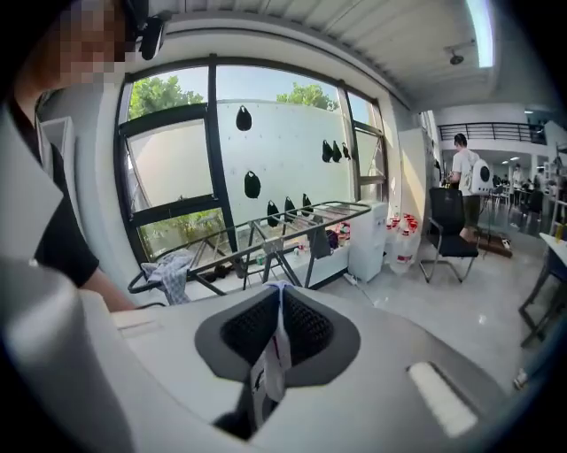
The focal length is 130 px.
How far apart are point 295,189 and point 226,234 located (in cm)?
83.0

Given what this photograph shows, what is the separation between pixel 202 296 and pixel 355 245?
1501 mm

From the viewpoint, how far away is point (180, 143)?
0.900 metres

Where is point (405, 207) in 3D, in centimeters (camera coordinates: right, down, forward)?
(198.0, -23.4, 175.4)

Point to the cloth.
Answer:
(276, 341)

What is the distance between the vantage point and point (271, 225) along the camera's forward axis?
4.386 feet

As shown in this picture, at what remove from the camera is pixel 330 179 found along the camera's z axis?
1.548m

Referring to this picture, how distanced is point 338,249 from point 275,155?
1172 millimetres

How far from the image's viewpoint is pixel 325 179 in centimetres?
151.8

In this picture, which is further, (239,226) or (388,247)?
(388,247)

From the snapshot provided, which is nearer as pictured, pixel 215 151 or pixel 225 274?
pixel 215 151

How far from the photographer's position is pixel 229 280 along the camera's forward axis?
1.071 m

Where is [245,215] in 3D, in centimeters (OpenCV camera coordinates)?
(-36.8, -6.0, 123.6)

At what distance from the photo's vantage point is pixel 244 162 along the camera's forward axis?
3.714 ft

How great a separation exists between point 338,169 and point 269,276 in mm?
1477

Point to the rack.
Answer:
(293, 219)

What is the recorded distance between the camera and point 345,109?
4.479ft

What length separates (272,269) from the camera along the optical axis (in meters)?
1.167

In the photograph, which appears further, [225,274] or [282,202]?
[282,202]
